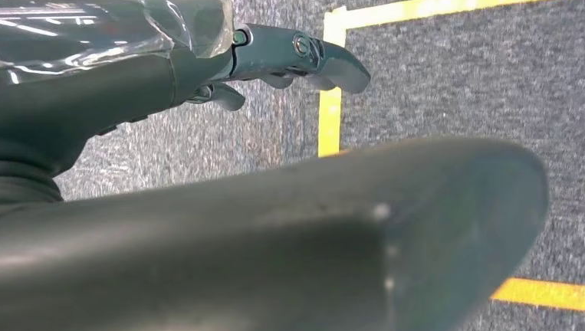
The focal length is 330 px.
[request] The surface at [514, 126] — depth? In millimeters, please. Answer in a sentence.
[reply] The depth is 162 mm.
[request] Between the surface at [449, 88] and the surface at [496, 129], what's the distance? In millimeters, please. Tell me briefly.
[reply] ~31 mm
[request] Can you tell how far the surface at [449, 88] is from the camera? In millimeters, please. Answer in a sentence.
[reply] That's 168 mm.
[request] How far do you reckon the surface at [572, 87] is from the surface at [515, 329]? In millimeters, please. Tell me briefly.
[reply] Estimated: 129 mm.
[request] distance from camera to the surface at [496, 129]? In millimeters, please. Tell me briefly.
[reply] 165 mm, roughly.
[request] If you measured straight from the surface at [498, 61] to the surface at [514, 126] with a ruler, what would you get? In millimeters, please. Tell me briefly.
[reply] Roughly 32 mm.
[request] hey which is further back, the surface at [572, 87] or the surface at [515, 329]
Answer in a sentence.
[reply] It's the surface at [515, 329].
